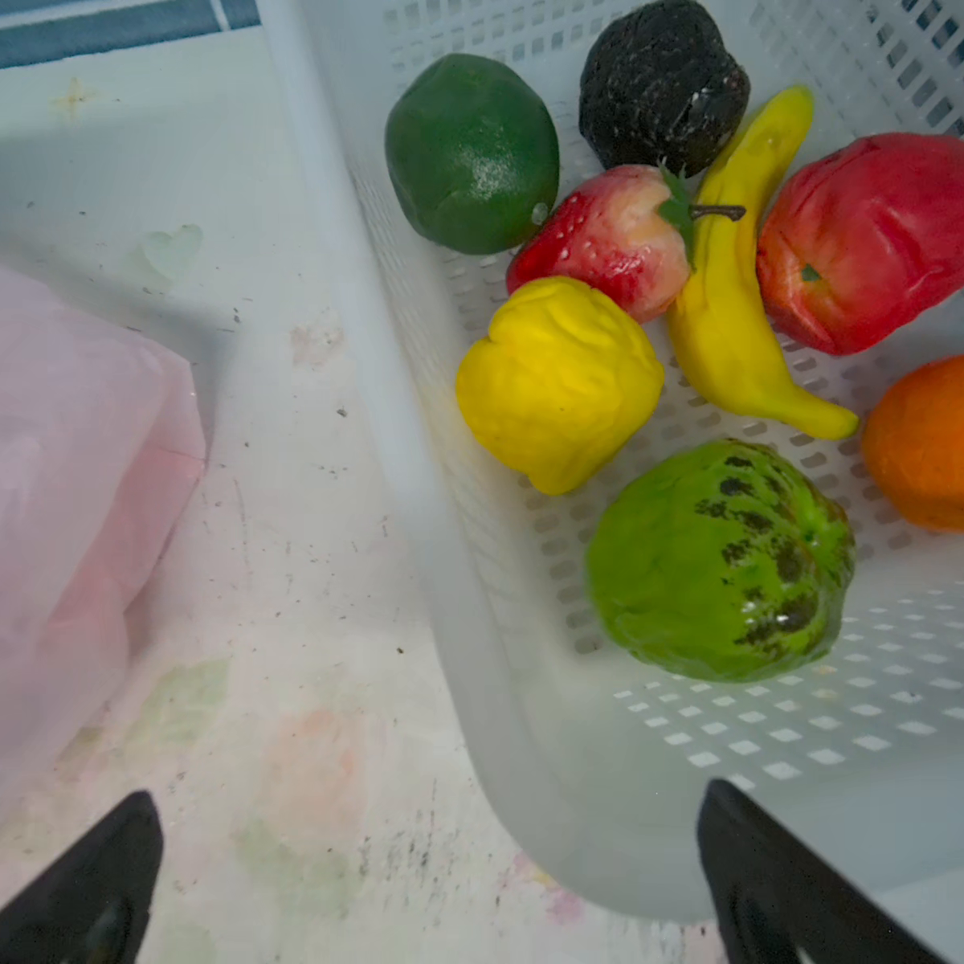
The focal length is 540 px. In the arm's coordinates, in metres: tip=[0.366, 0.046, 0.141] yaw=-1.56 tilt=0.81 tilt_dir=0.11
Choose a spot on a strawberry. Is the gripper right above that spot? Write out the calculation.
Strawberry: pixel (606, 237)
Where the gripper would land: (445, 747)
Gap right in the image ≈ 0.066 m
Gap up in the image ≈ 0.169 m
Image right, in the arm's axes = (cos(yaw), sin(yaw)) = (cos(-1.56), sin(-1.56)) = (0.011, -1.000)
Image up, in the arm's axes = (-sin(yaw), cos(yaw)) = (1.000, 0.011)
Move = gap right × image right + gap up × image up = 0.066 × (0.011, -1.000) + 0.169 × (1.000, 0.011) = (0.170, -0.064) m
Goal = tip + move = (0.366, 0.046) + (0.170, -0.064) = (0.536, -0.018) m
Distance to move = √(0.170² + (-0.064)²) = 0.182 m
Lined up (within 0.02 m)? 0.182 ≥ 0.02, so no
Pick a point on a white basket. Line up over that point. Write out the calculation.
White basket: pixel (471, 667)
Where the gripper would land: (445, 747)
Gap right in the image ≈ 0.010 m
Gap up in the image ≈ 0.023 m
Image right, in the arm's axes = (cos(yaw), sin(yaw)) = (cos(-1.56), sin(-1.56)) = (0.011, -1.000)
Image up, in the arm's axes = (-sin(yaw), cos(yaw)) = (1.000, 0.011)
Move = gap right × image right + gap up × image up = 0.010 × (0.011, -1.000) + 0.023 × (1.000, 0.011) = (0.023, -0.010) m
Goal = tip + move = (0.366, 0.046) + (0.023, -0.010) = (0.389, 0.036) m
Distance to move = √(0.023² + (-0.010)²) = 0.025 m
Lined up to begin with (within 0.02 m)? 0.025 ≥ 0.02, so no
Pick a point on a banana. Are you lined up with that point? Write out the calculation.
Banana: pixel (730, 293)
Where the gripper would land: (445, 747)
Gap right in the image ≈ 0.116 m
Gap up in the image ≈ 0.158 m
Image right, in the arm's axes = (cos(yaw), sin(yaw)) = (cos(-1.56), sin(-1.56)) = (0.011, -1.000)
Image up, in the arm's axes = (-sin(yaw), cos(yaw)) = (1.000, 0.011)
Move = gap right × image right + gap up × image up = 0.116 × (0.011, -1.000) + 0.158 × (1.000, 0.011) = (0.159, -0.114) m
Goal = tip + move = (0.366, 0.046) + (0.159, -0.114) = (0.525, -0.068) m
Distance to move = √(0.159² + (-0.114)²) = 0.196 m
Lined up (within 0.02 m)? 0.196 ≥ 0.02, so no
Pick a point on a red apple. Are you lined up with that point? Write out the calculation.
Red apple: pixel (881, 237)
Where the gripper would land: (445, 747)
Gap right in the image ≈ 0.154 m
Gap up in the image ≈ 0.156 m
Image right, in the arm's axes = (cos(yaw), sin(yaw)) = (cos(-1.56), sin(-1.56)) = (0.011, -1.000)
Image up, in the arm's axes = (-sin(yaw), cos(yaw)) = (1.000, 0.011)
Move = gap right × image right + gap up × image up = 0.154 × (0.011, -1.000) + 0.156 × (1.000, 0.011) = (0.158, -0.152) m
Goal = tip + move = (0.366, 0.046) + (0.158, -0.152) = (0.524, -0.106) m
Distance to move = √(0.158² + (-0.152)²) = 0.219 m
Lined up (within 0.02 m)? 0.219 ≥ 0.02, so no
